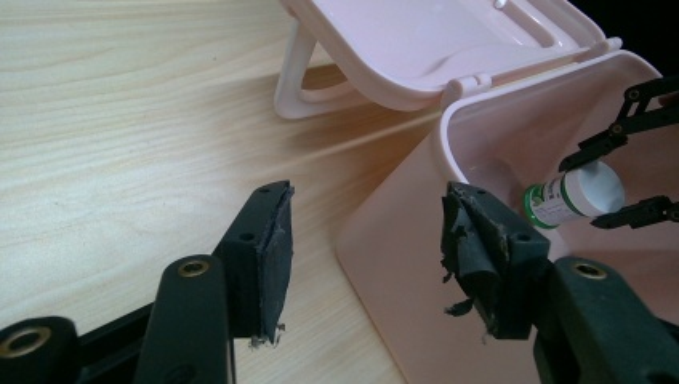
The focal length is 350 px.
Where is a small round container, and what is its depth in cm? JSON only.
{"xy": [583, 194], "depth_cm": 23.8}
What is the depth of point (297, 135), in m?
0.260
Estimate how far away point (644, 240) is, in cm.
26.0
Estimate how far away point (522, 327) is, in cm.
7.7
